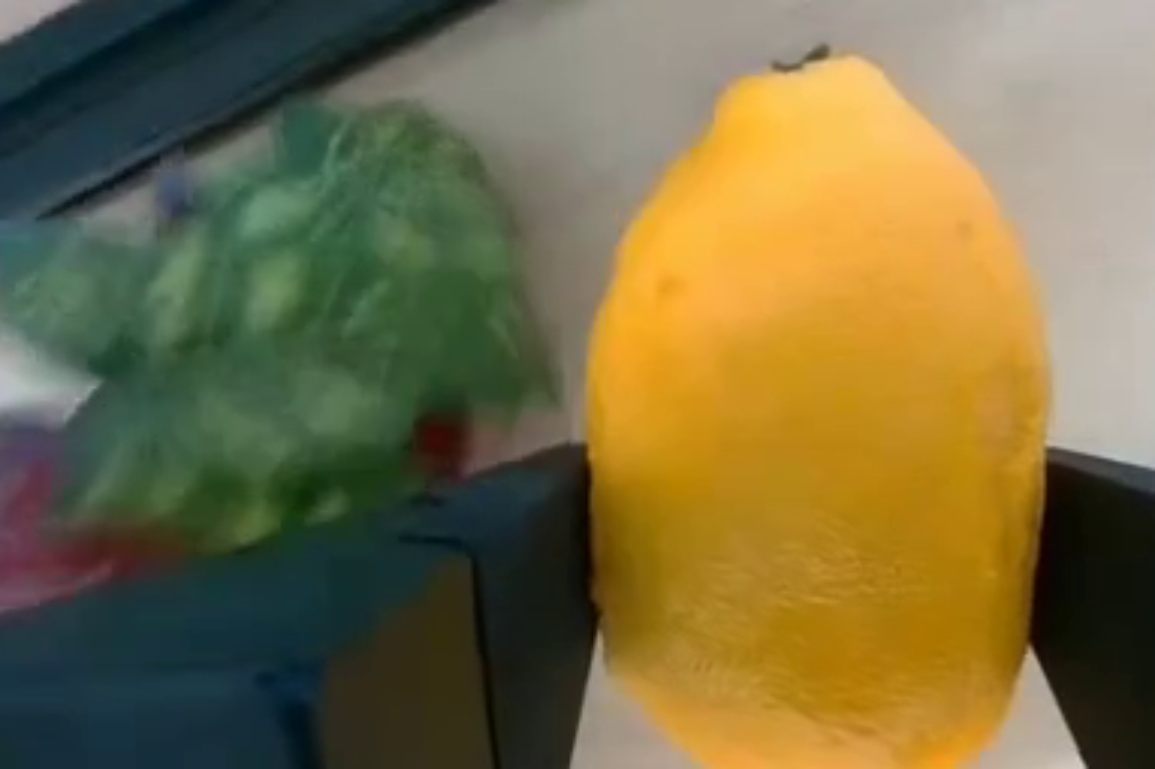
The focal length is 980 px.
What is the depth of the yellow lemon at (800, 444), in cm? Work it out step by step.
True span ≈ 4.3 cm
Edges: (586, 444), (1044, 444)
Span in the image = 1044 - 586 = 458 px
Depth = focal length * true span / span in the image = 980 * 4.3 / 458 = 9.2 cm
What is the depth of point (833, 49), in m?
0.137
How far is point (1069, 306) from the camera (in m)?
0.142
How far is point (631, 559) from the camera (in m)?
0.092
